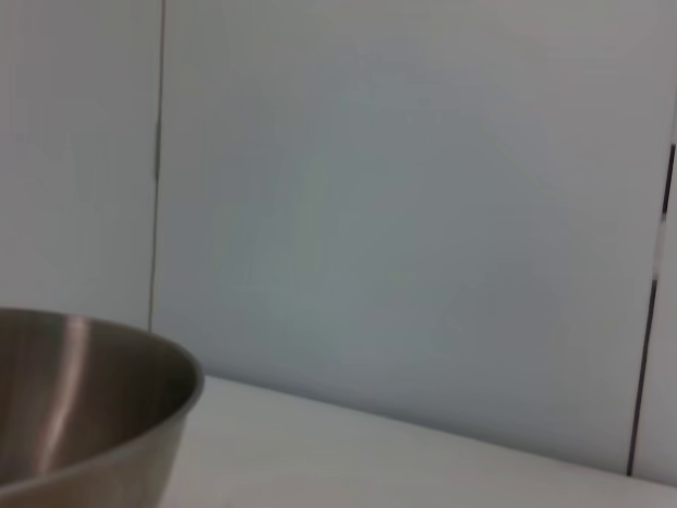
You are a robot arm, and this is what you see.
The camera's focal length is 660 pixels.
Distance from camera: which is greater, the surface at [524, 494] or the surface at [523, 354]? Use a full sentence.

Looking at the surface at [524, 494] and the surface at [523, 354], the one further back is the surface at [523, 354].

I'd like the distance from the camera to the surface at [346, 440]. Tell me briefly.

The depth of the surface at [346, 440] is 17.4 inches.

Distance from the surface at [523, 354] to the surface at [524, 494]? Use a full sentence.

The actual distance between the surface at [524, 494] and the surface at [523, 354] is close to 3.9 inches.

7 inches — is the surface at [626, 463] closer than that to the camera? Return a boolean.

False

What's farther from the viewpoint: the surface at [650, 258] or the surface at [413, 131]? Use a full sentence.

Measured from the camera, the farther of the surface at [650, 258] and the surface at [413, 131] is the surface at [413, 131].

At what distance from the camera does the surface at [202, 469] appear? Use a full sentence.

Relative to the camera, the surface at [202, 469] sits at a depth of 15.1 inches.

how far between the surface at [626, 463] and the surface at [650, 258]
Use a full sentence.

The segment joining the surface at [626, 463] and the surface at [650, 258] has a length of 5.3 inches.

